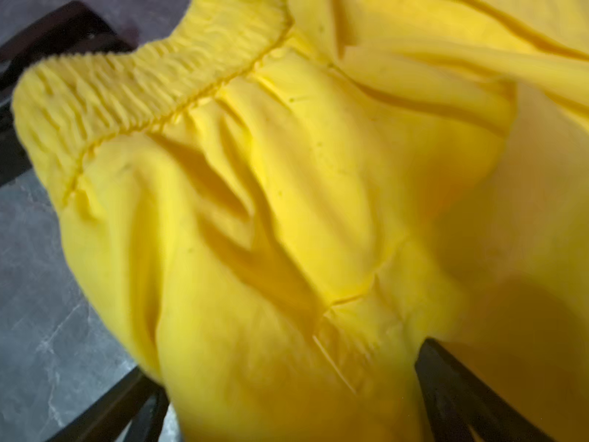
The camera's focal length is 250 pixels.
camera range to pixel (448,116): 11.5 centimetres
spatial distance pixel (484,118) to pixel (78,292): 20.2 centimetres
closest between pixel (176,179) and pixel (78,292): pixel (176,179)
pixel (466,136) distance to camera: 11.4 centimetres
